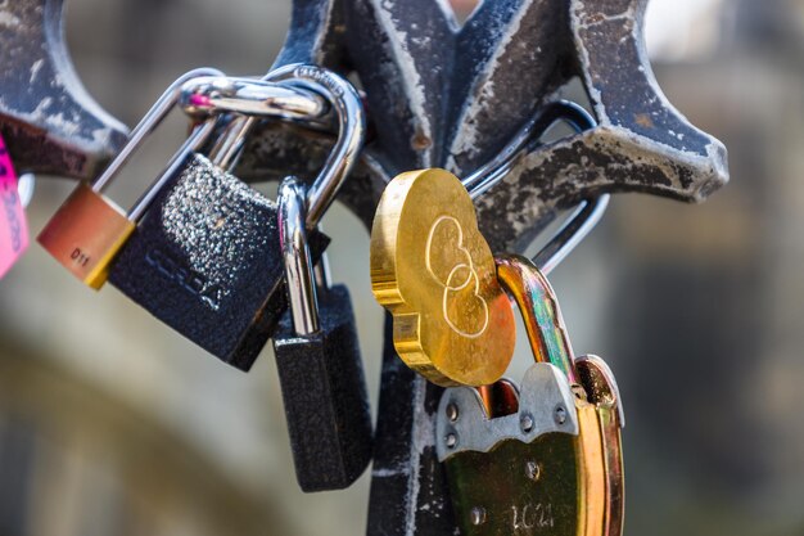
Query: Can you tell how far the brass padlock at (99, 215) is from the camera? [centimetres] Digits only.
Result: 34.0
Query: How far off is the black padlock at (320, 365) from whoever took this picture? [centimetres] Digits only.
Result: 31.4
Query: How far does the padlock body at (209, 262) lie from the point of view of this shot? [centimetres] Digits only.
Result: 32.2
Query: depth of the surface at (615, 95)
[centimetres] Digits only.
Result: 32.1
